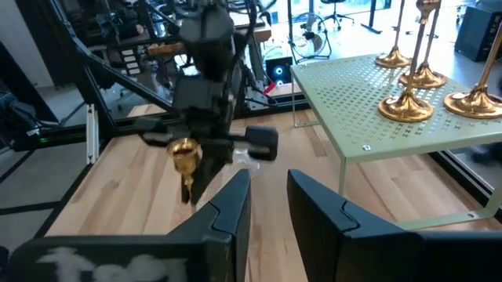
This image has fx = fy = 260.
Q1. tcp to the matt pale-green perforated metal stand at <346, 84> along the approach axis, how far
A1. 354 millimetres

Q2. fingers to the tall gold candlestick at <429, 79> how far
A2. 408 millimetres

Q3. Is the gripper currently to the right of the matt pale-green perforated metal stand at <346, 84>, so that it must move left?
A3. no

